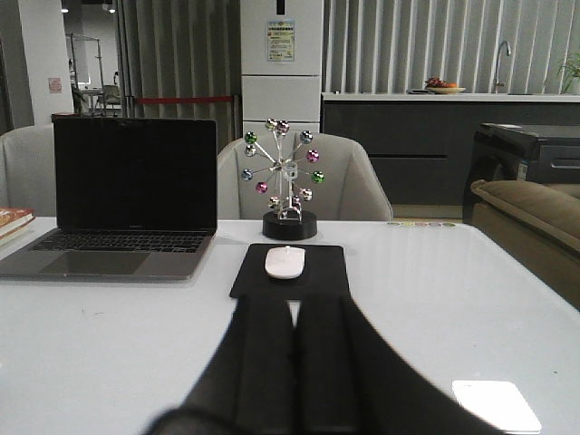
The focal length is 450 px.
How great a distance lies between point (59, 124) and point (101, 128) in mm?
75

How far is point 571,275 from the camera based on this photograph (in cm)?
112.7

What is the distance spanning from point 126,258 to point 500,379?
21.05 inches

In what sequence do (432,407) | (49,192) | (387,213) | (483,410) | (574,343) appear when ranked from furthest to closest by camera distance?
(49,192), (387,213), (574,343), (483,410), (432,407)

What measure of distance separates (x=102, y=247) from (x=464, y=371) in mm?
570

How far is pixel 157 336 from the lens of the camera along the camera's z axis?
0.509m

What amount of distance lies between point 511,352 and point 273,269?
31.1 centimetres

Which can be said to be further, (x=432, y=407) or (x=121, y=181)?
(x=121, y=181)

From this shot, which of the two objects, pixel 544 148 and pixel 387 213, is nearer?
pixel 387 213

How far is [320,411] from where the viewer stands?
0.262 ft

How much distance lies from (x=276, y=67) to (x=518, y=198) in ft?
6.965

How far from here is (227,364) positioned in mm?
89

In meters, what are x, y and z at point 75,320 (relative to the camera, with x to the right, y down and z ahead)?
(-0.254, 0.136, 0.541)

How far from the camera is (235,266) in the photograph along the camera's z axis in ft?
2.284

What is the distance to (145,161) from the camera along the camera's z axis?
2.696ft

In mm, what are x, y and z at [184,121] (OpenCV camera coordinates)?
(-187, -155, 812)

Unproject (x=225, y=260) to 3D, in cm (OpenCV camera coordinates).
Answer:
(-10.0, 8.6, 71.9)

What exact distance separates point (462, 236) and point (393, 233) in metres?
0.126

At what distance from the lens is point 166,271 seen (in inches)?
25.74

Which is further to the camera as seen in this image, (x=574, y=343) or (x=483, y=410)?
(x=574, y=343)

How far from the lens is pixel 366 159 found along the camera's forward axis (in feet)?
3.470

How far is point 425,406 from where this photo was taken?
0.077 metres

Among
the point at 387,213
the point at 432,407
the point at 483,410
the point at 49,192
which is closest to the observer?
the point at 432,407
